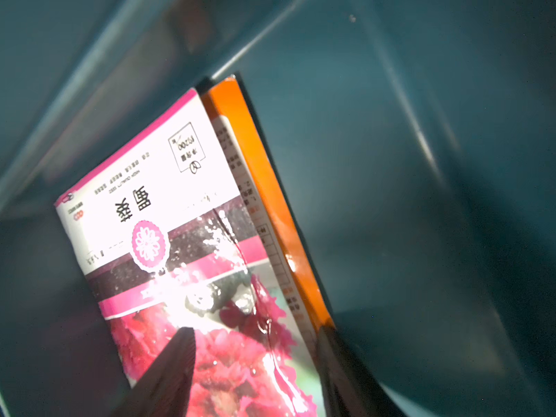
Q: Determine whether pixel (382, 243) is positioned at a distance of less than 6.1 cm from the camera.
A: No.
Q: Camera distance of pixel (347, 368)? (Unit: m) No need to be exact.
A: That's 0.07 m.
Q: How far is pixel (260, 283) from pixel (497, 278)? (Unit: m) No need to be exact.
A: 0.08 m or so.
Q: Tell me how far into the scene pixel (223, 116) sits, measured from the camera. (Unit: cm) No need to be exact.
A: Somewhere near 9 cm.
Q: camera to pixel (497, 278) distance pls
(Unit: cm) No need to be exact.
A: It's 8 cm away.
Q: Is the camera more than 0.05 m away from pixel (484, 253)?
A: Yes.
